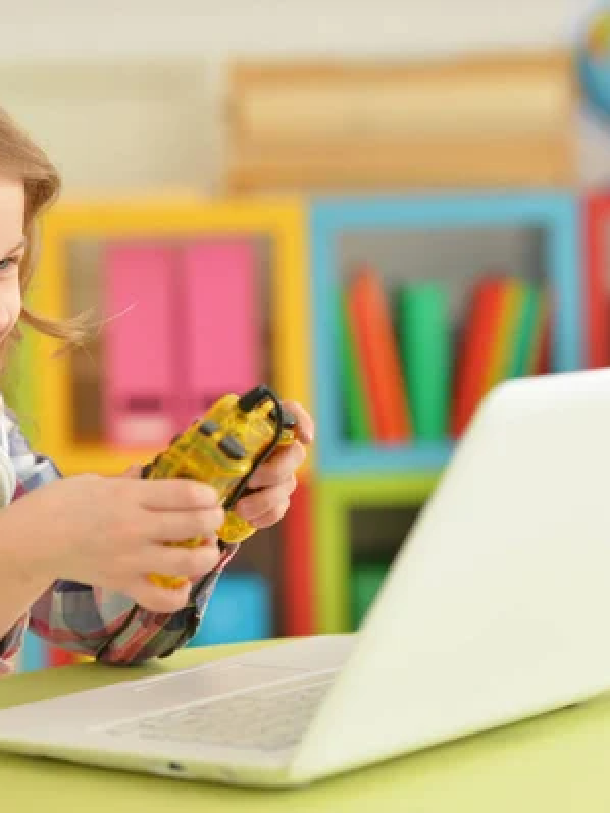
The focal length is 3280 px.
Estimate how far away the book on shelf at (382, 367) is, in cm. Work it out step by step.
Endpoints: (359, 269), (395, 445)
True size ≈ 28.2 cm
Apparent size = sqrt((395 - 359)^2 + (445 - 269)^2) = 180 px
Depth = focal length * true size / apparent size = 3280 * 28.2 / 180 = 513.9 cm
